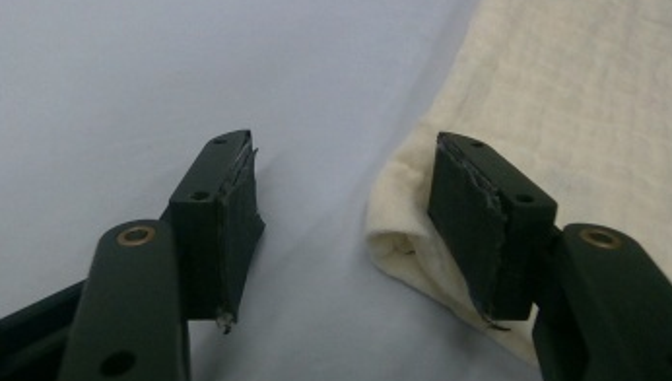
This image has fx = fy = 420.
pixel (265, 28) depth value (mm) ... 136
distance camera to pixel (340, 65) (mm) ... 134
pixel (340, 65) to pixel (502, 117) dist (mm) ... 51
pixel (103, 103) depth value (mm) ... 117
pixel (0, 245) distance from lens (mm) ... 97
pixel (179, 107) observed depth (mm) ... 119
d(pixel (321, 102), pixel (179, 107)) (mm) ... 41
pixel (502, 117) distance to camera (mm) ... 117
